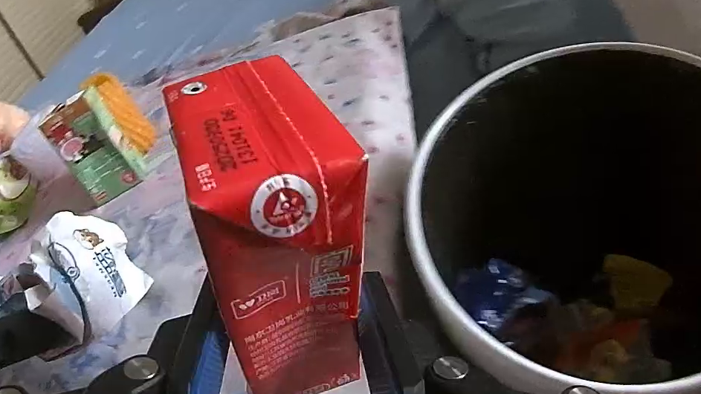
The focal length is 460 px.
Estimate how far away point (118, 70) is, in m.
0.957
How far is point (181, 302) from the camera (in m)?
0.231
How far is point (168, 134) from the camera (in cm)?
39.6
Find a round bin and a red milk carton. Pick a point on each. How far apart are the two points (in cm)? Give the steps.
Round bin: pixel (579, 154), depth ≈ 24.8 cm
Red milk carton: pixel (273, 172), depth ≈ 7.2 cm
Offset in the image plane ≈ 18.5 cm
Depth offset = 24.8 − 7.2 = 17.6 cm
Straight-line distance = √(offset in the image plane² + depth offset²) = √(18.5² + 17.6²) = 25.5 cm
